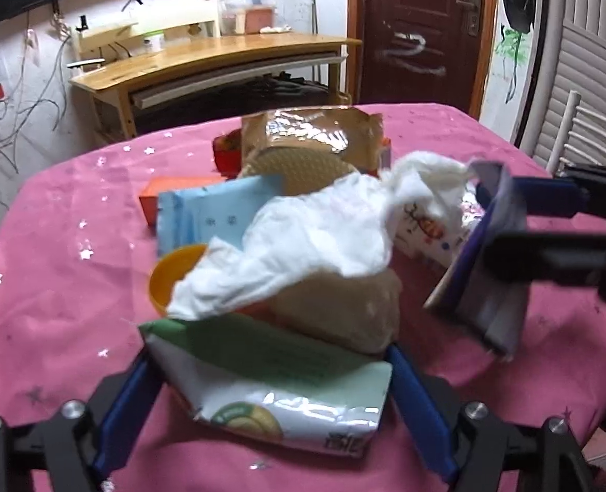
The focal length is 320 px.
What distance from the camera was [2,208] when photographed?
0.982 metres

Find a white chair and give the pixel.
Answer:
[581, 119]

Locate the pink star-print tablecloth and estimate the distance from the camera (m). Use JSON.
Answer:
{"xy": [51, 270], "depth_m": 0.158}

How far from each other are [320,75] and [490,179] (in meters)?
2.236

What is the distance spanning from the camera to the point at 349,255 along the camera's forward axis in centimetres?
10.5

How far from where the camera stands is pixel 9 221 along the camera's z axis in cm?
19.9

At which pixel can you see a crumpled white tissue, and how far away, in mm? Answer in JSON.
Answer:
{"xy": [312, 240], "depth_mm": 111}

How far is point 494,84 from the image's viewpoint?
126.2 centimetres

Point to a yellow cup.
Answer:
(172, 280)

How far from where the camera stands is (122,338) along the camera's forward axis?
12.8 cm

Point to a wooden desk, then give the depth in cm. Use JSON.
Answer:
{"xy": [218, 58], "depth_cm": 84.4}

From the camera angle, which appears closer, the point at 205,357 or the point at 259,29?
the point at 205,357

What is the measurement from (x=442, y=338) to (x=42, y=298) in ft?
0.722

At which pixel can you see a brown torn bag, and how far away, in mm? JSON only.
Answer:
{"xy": [312, 140], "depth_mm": 165}

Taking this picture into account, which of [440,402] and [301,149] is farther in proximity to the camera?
[301,149]

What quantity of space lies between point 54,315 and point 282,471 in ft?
0.469

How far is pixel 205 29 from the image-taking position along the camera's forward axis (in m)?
1.340

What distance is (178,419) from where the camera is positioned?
10.3 centimetres

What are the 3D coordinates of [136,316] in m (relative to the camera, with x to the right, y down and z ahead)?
(-0.081, 0.034, 0.138)

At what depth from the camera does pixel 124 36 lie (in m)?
1.030

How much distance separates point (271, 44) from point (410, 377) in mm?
1226

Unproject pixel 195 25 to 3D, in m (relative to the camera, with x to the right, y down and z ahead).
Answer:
(-0.520, -1.153, 1.287)

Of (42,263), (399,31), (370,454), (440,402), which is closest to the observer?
(440,402)
